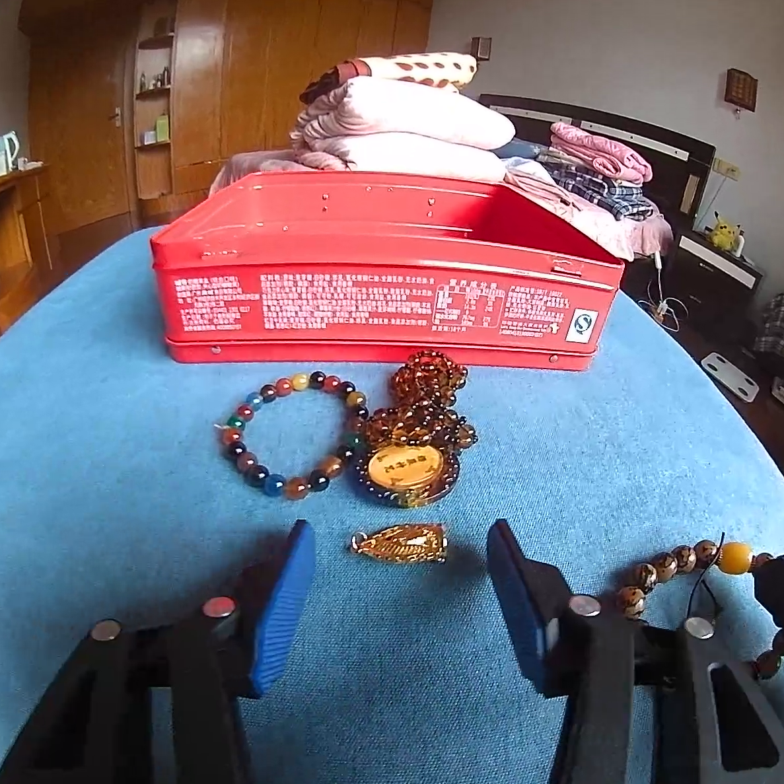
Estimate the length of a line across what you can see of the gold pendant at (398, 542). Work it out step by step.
Real size: about 3.0 cm
Opposite edges: (350, 545), (446, 541)
Size in pixels = sqrt((446 - 350)^2 + (545 - 541)^2) = 96 px
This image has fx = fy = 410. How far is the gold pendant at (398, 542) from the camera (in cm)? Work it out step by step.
Depth = focal length * real size / size in pixels = 410 * 3.0 / 96 = 12.8 cm
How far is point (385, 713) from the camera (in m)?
0.09
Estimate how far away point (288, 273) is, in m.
0.17
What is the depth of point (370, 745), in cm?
8.1
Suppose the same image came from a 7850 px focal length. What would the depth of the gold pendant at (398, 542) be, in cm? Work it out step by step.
Depth = focal length * real size / size in pixels = 7850 * 3.0 / 96 = 245.3 cm
